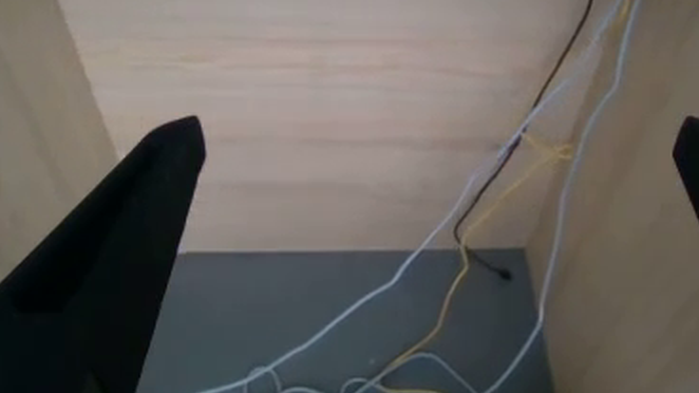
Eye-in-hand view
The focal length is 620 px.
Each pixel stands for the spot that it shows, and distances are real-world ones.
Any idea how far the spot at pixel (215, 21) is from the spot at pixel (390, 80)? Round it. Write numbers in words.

Twenty-seven centimetres

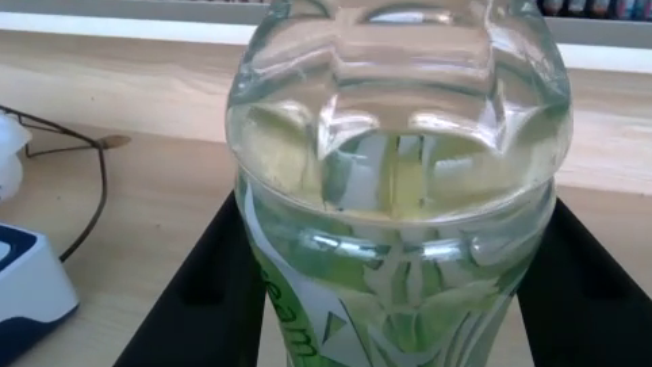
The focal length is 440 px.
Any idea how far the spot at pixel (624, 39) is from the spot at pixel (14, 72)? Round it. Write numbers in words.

Eighty centimetres

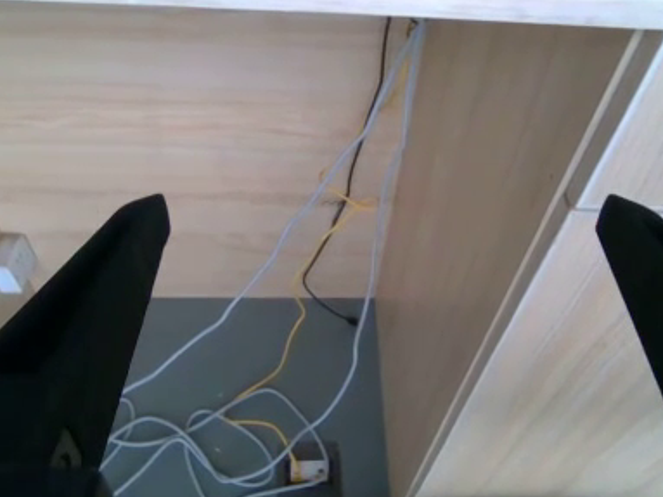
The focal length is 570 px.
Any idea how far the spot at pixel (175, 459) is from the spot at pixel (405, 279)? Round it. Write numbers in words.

Fifty-eight centimetres

